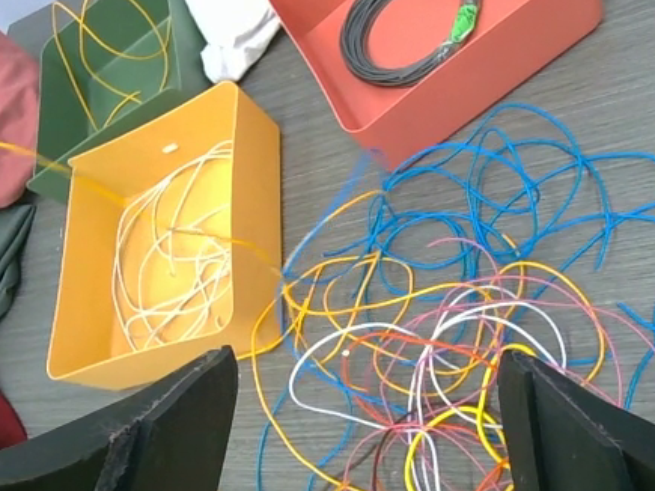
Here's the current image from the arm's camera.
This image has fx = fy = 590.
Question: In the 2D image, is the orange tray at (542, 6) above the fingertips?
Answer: yes

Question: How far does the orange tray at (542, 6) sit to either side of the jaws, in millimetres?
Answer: right: 99 millimetres

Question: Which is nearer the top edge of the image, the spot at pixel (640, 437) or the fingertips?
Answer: the fingertips

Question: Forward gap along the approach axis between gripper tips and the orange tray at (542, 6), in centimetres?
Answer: 27.5 centimetres

